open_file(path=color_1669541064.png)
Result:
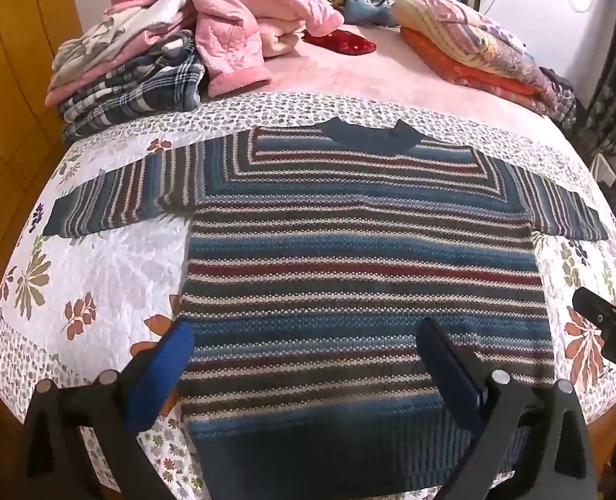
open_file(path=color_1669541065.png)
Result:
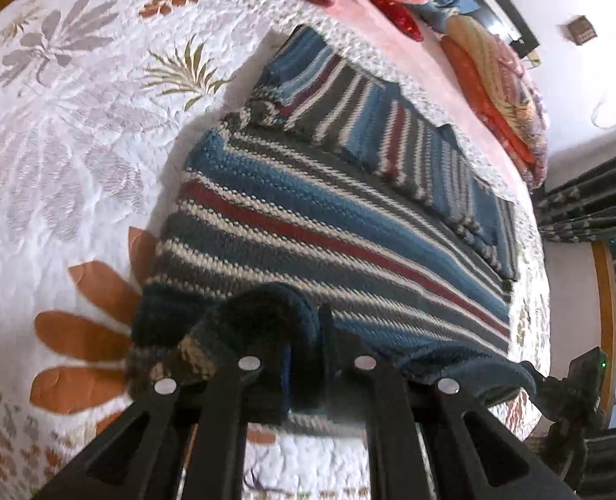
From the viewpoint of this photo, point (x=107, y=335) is 0.12 m away.
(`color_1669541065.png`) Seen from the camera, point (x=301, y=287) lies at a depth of 0.18 m.
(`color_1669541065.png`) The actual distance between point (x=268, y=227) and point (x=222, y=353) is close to 0.09 m.
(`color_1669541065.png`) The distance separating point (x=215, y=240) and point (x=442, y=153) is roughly 0.33 m.
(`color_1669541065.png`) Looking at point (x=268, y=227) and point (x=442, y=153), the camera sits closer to point (x=268, y=227).
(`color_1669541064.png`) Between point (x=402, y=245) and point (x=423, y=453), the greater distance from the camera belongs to point (x=402, y=245).
